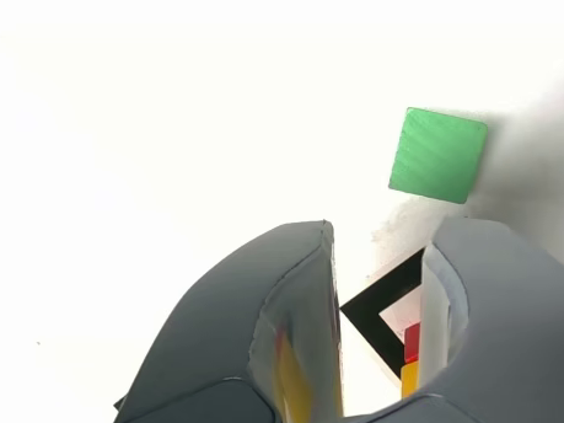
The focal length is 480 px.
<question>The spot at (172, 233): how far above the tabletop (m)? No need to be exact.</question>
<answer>0.00</answer>
